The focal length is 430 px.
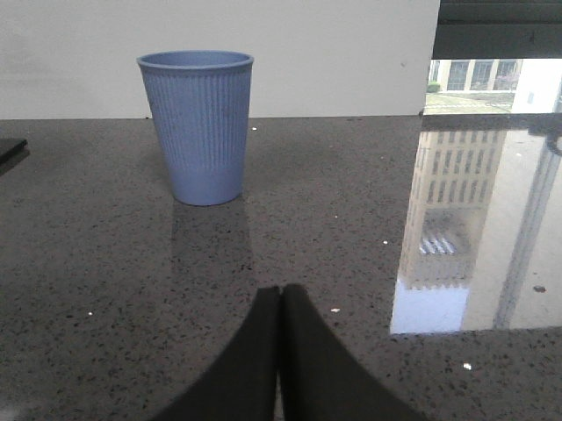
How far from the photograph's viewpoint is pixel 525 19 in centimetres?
84.9

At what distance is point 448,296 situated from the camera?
0.241 m

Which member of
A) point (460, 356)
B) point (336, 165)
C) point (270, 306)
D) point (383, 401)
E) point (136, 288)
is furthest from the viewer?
point (336, 165)

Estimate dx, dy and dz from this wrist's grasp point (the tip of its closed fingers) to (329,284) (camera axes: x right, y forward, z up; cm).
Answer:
(2.6, 13.1, -1.6)

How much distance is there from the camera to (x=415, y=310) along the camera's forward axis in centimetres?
23.0

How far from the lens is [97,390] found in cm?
18.3

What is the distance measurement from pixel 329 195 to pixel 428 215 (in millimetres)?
79

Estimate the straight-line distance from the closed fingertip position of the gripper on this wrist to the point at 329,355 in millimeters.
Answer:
39

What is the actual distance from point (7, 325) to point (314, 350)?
20.1 cm

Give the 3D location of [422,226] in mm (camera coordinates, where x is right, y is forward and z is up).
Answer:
(100, 311, -18)

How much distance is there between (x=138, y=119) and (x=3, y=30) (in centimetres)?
17.5

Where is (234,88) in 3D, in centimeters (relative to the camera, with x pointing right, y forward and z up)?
(-3.5, 29.6, 7.8)

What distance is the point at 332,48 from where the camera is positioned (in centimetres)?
53.0

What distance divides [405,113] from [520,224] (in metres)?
0.293

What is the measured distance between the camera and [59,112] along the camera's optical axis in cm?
54.8

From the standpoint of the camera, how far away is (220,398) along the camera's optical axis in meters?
0.066

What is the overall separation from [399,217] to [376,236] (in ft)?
0.116

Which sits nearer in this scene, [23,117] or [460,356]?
[460,356]

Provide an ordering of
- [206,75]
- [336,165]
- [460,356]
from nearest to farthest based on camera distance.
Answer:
[460,356] → [206,75] → [336,165]

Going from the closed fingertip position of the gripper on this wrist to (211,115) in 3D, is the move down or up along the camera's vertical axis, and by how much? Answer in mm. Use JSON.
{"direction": "up", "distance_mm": 91}

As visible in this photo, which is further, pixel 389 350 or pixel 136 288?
pixel 136 288

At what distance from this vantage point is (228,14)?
0.506m

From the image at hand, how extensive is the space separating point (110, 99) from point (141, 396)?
1.476ft

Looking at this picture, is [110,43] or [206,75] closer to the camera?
[206,75]

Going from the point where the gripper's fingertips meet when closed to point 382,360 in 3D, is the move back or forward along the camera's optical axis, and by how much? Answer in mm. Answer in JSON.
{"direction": "forward", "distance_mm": 81}

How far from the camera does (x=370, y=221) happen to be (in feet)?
1.037

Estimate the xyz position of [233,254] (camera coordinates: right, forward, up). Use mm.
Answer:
(-33, 275, -34)
